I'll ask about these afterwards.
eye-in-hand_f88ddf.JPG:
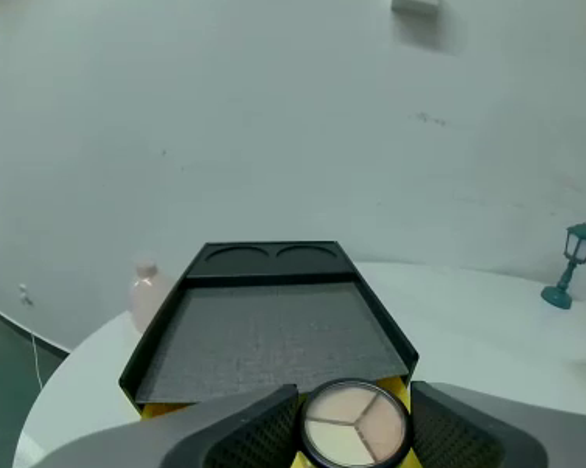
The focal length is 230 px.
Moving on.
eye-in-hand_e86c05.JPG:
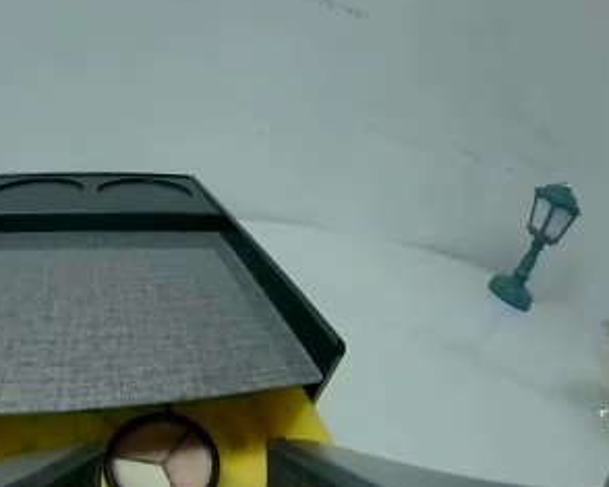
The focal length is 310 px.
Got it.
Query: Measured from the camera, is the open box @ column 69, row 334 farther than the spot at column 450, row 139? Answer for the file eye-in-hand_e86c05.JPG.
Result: Nope.
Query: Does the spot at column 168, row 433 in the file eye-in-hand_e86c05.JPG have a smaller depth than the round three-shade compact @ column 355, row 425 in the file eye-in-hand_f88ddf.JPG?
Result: Nope.
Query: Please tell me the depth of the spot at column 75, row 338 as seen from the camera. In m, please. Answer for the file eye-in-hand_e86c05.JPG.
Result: 0.100
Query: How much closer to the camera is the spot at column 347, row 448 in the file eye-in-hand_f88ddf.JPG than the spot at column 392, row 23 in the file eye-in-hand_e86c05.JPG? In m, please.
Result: 0.354
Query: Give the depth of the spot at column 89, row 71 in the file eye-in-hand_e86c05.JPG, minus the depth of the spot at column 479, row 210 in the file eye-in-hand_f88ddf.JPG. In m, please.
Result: -0.085
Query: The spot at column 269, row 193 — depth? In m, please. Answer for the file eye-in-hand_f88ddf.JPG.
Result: 0.518
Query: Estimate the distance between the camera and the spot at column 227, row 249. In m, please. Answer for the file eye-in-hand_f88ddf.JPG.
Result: 0.335
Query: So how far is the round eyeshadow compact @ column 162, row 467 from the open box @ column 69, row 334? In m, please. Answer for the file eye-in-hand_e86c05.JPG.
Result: 0.070
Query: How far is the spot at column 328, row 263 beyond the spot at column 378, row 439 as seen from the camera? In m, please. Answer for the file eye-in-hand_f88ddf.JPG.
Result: 0.224
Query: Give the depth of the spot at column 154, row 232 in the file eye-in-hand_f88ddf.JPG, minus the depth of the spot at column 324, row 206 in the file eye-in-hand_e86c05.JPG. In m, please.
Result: 0.101
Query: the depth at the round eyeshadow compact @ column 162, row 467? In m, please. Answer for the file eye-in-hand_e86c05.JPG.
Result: 0.099
